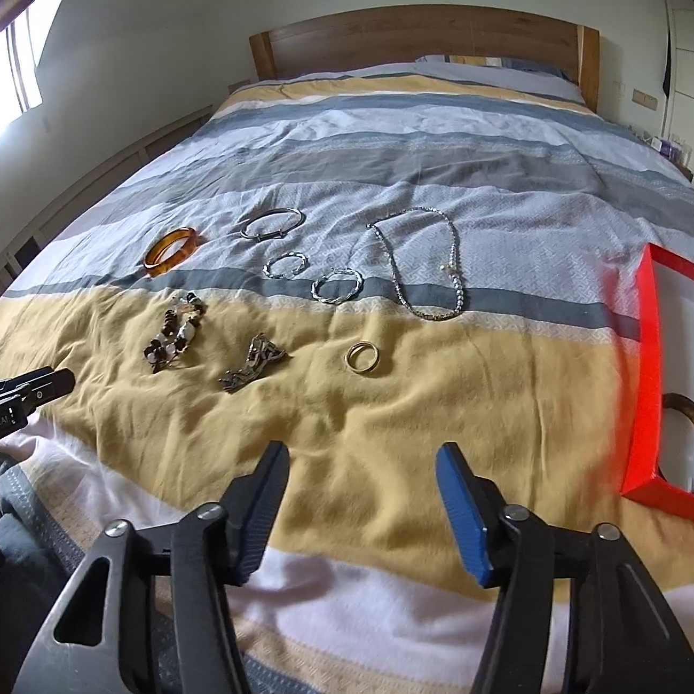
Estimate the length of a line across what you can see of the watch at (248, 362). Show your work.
Real size ≈ 4.6 cm
Edge pixels: (220, 384), (274, 344)
Size in the image = √((274 - 220)² + (384 - 344)²) = 67 px
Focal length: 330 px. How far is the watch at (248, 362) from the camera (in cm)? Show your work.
Depth = focal length × real size / size in the image = 330 × 4.6 / 67 = 22.7 cm
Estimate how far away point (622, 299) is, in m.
0.198
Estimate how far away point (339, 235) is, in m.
0.291
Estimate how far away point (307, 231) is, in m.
0.304
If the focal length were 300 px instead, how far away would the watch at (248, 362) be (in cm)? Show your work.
Depth = focal length × real size / size in the image = 300 × 4.6 / 67 = 20.6 cm
